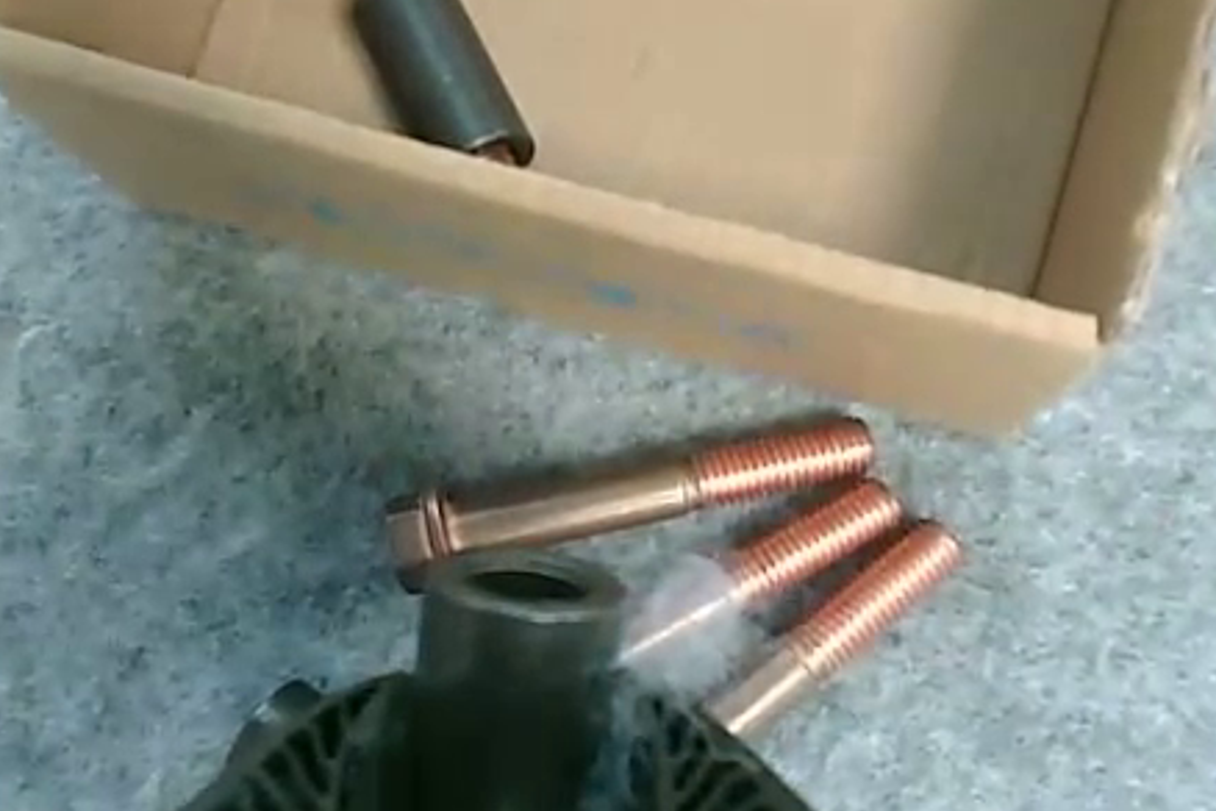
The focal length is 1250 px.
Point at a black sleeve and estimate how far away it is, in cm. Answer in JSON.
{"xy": [487, 692], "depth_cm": 11.2}
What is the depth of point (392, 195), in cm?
16.4
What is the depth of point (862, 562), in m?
0.192
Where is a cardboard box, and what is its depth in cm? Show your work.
Pixel: (487, 234)
Edges: (34, 118), (1189, 118)
Size in pixels = 1189 - 34 = 1155 px
True size ~ 15.3 cm
Distance = focal length * true size / size in pixels = 1250 * 15.3 / 1155 = 16.6 cm
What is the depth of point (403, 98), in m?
0.201
